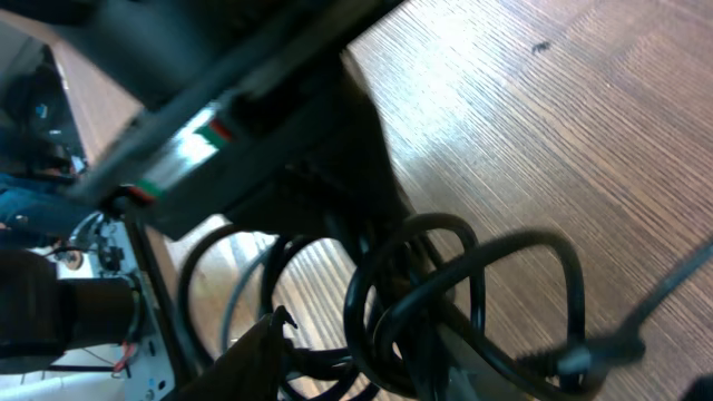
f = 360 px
For the point at (526, 88) and the point at (186, 96), how much farther from the camera is the first? Tell me briefly.

Roughly 0.165 metres.

i need the depth for the point at (177, 70)
Tell me briefly.

0.080 metres, roughly.

Am I right that the point at (679, 16) is closer to the camera than the point at (311, 156), or not?

No

